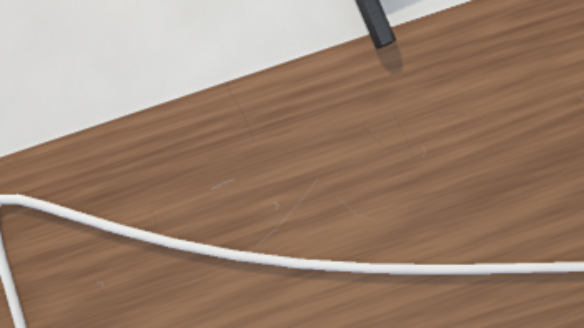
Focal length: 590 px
Operator: How far are pixel (x=391, y=237) and pixel (x=9, y=64) from each other? [inches]
Robot: ~6.5 inches.
Operator: please estimate depth for pixel (x=521, y=183)
[inches]
Robot: ~9.0 inches.
Operator: Pixel (x=243, y=90) is how far from the camera? [inches]
Robot: ~9.1 inches.
Operator: distance from camera to pixel (x=240, y=230)? [inches]
Robot: ~9.2 inches.
Operator: Depth estimate for pixel (x=9, y=64), please. [inches]
Robot: ~9.3 inches.
